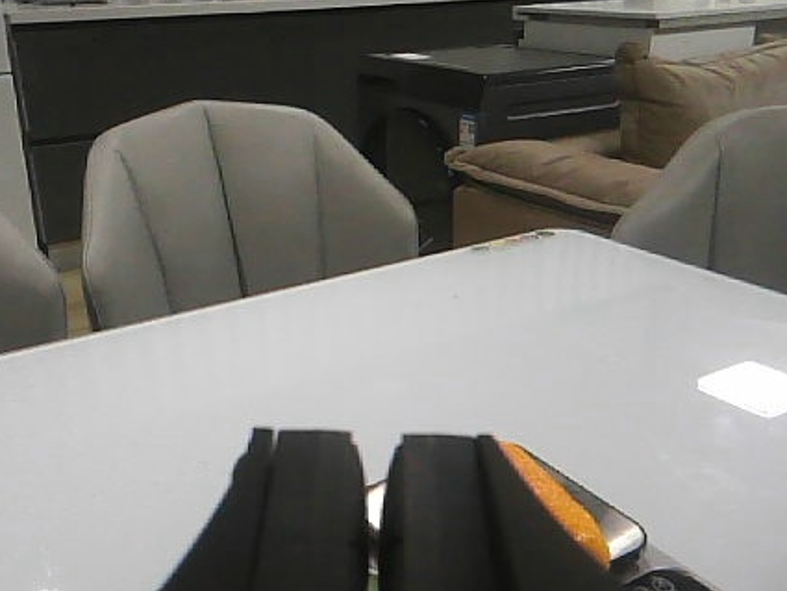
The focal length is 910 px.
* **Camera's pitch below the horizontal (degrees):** 21°
